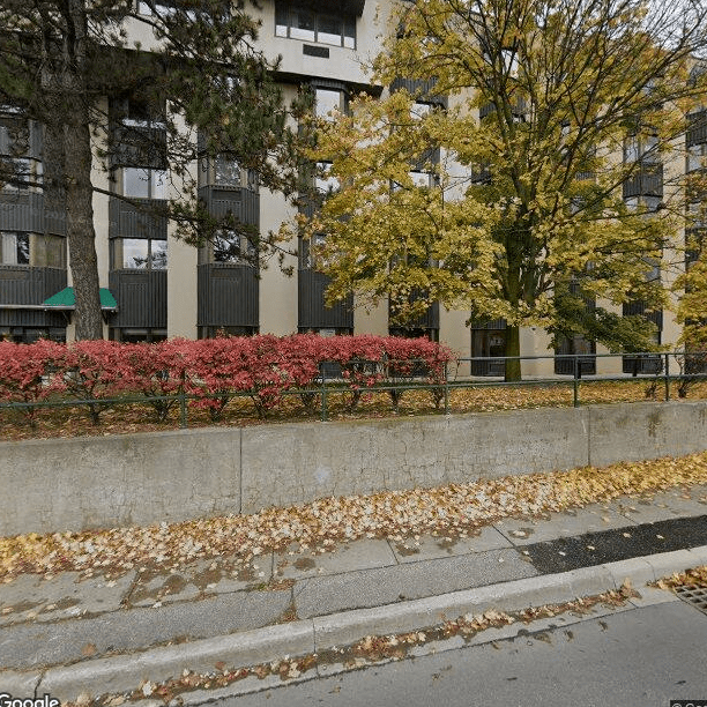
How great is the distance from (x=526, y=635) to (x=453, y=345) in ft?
51.3

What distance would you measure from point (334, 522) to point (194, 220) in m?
6.35

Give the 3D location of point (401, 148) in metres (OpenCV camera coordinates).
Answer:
(1.21, -5.15, 9.39)

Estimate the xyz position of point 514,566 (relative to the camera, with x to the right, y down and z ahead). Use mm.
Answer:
(1656, 2183, 3896)

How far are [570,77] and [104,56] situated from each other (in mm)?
9201

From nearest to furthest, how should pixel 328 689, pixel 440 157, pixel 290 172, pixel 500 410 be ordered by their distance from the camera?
pixel 328 689 < pixel 500 410 < pixel 290 172 < pixel 440 157

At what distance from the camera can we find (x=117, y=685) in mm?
2778

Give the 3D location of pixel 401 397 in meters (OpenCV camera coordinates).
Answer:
(0.84, 0.77, 6.63)

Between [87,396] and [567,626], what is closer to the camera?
[567,626]

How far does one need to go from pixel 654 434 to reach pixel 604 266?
560 cm

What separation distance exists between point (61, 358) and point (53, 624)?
3.03 m

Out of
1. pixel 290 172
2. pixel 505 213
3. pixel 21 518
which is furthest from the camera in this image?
pixel 505 213

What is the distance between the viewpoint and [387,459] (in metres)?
5.41

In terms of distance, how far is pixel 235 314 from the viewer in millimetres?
15985

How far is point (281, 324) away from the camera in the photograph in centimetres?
1651

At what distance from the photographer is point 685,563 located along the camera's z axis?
12.9 ft

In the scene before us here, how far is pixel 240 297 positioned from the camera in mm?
16056

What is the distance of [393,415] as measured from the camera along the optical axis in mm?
5841

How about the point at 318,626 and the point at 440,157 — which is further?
the point at 440,157

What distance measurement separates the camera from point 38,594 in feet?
12.1

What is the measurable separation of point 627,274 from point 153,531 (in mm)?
11540

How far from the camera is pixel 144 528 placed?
4.76m
